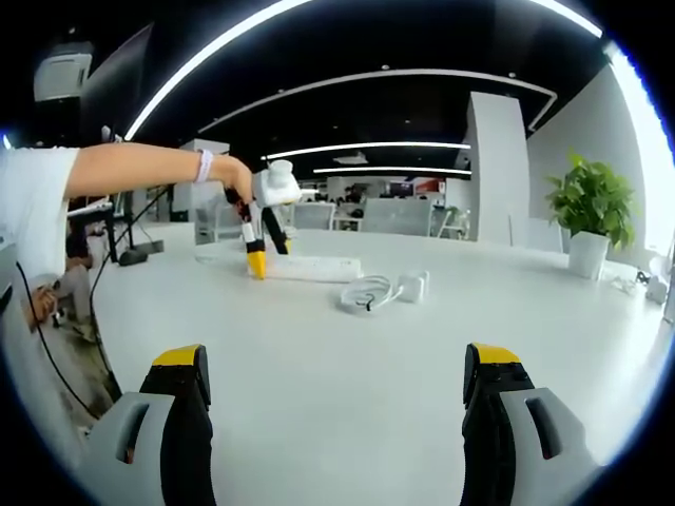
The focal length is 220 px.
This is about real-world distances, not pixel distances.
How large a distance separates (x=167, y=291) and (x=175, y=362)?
0.941 feet

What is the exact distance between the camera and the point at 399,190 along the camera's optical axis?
4583 mm

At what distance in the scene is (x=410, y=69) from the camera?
1791 millimetres

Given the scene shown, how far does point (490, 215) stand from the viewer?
210.1 centimetres

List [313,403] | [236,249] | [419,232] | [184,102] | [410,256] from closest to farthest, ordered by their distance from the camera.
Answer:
1. [313,403]
2. [410,256]
3. [236,249]
4. [419,232]
5. [184,102]

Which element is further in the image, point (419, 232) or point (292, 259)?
point (419, 232)

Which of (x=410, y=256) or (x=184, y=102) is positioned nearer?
(x=410, y=256)

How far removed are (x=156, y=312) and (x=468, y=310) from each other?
1.329 ft

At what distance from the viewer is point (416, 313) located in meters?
0.253

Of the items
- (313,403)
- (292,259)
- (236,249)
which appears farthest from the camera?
(236,249)

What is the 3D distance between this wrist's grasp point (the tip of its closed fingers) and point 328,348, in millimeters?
68

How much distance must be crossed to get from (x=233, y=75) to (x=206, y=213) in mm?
2421

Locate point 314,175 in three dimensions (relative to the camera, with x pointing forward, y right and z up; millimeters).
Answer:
(5152, -505, 1865)

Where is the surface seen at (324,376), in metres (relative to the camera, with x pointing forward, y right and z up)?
(0.149, -0.009, -0.093)

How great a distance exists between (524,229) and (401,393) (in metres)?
2.827

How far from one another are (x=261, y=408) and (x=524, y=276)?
1.816ft

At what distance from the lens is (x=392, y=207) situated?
1401mm

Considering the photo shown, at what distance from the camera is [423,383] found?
13.6 centimetres

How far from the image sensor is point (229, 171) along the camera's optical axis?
339 mm

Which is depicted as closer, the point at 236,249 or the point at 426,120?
the point at 236,249

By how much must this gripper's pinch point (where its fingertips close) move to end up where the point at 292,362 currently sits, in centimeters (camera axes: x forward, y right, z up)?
(3.7, -4.6, -3.4)

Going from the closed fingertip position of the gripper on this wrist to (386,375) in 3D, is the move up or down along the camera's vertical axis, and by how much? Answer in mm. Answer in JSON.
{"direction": "down", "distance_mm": 38}

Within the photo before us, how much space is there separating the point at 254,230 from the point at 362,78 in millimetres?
2835

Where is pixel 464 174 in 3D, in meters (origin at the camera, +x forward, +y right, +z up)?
(4.003, 2.753, 1.678)

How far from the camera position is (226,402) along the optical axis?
0.111 meters

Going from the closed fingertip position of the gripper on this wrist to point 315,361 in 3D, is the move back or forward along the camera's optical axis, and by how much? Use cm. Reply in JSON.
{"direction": "forward", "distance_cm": 4.0}

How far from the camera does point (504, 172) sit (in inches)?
75.13
